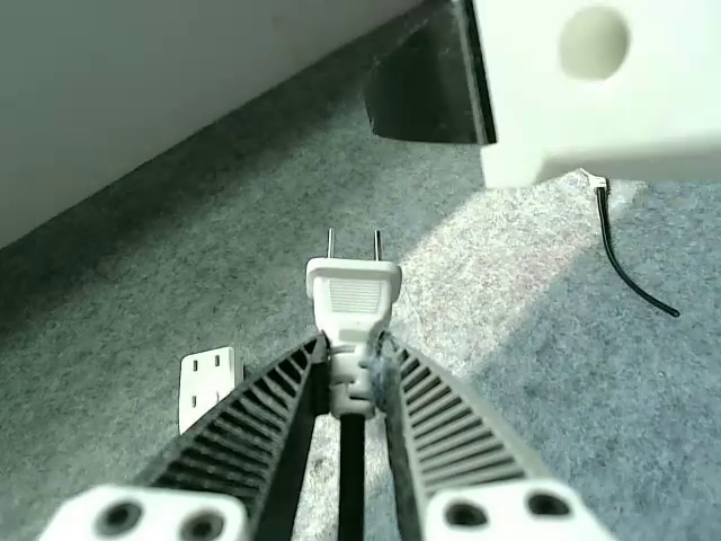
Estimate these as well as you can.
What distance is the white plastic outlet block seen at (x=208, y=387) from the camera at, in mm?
265
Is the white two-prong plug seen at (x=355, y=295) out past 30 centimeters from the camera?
no
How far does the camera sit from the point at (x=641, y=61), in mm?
62
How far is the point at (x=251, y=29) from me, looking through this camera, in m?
0.488
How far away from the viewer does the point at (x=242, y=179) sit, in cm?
42.6
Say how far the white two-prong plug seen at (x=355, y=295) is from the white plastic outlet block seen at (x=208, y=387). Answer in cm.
16.3
